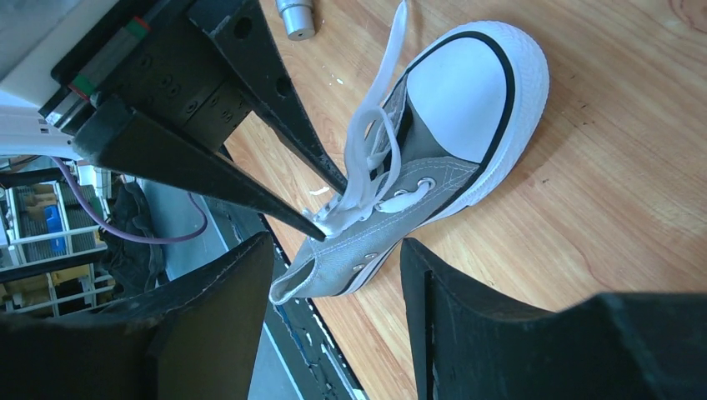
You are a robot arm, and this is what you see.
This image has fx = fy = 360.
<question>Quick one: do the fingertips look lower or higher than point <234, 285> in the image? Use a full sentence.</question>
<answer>In the image, the fingertips appear higher than point <234, 285>.</answer>
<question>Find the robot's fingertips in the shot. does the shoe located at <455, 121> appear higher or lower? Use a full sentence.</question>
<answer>The shoe located at <455, 121> is higher in the shot.</answer>
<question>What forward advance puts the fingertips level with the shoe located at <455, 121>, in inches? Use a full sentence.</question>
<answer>The axial distance from the jaws to the shoe located at <455, 121> is 2.5 in.</answer>
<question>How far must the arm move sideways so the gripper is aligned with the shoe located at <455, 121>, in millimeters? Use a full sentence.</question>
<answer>The lateral offset of the shoe located at <455, 121> from the gripper fingertips is 59 mm right.</answer>
